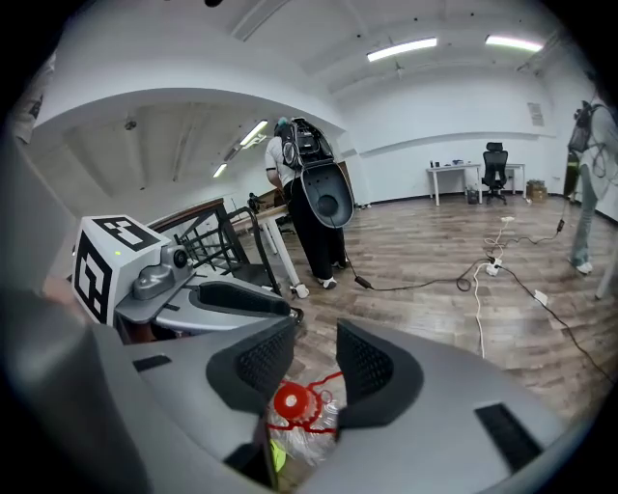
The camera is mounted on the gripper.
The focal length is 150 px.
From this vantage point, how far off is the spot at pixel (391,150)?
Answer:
Approximately 306 centimeters.
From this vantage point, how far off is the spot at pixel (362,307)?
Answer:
Approximately 95 centimeters.
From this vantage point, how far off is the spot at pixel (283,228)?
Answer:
Approximately 398 centimeters.
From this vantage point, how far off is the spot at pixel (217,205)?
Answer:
Approximately 109 centimeters.
